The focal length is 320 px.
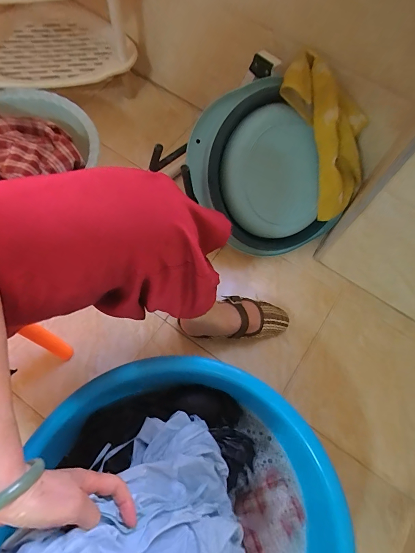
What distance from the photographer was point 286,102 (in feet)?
2.10

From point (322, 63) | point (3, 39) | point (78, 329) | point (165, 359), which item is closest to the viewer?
point (165, 359)

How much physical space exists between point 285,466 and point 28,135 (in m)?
0.86

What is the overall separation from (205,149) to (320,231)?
1.131ft

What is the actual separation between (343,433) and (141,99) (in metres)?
1.01

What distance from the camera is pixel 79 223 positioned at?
0.951 ft

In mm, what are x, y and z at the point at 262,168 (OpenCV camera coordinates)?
(117, -229, 678)

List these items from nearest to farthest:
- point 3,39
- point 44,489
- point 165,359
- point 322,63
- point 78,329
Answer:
point 44,489, point 165,359, point 322,63, point 78,329, point 3,39

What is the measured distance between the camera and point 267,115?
642 mm

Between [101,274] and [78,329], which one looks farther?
[78,329]

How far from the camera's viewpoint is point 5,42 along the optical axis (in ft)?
2.88

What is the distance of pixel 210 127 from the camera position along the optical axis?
817 millimetres

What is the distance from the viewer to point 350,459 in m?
0.64

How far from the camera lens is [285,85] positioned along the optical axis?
0.65m

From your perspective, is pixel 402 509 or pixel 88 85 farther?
pixel 88 85

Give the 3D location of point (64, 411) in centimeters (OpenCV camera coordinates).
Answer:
(-21.2, 20.1, 47.4)

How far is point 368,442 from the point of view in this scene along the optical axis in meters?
0.65

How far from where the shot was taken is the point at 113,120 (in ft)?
2.96

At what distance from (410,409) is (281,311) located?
33.3 centimetres

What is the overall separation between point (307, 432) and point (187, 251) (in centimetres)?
36.4

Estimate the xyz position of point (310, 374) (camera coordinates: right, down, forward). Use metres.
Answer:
(0.224, 0.213, 0.694)

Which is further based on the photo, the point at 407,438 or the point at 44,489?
the point at 407,438

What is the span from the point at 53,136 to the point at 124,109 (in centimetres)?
27.8
